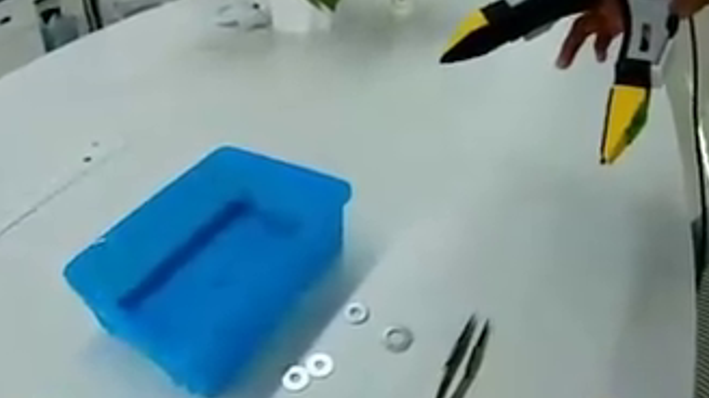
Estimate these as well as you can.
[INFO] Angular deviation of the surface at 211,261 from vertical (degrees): 89
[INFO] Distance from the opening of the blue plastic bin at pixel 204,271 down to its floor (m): 0.049
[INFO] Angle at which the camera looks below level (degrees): 38
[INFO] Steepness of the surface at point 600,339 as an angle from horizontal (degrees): 0
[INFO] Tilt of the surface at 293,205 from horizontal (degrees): 84
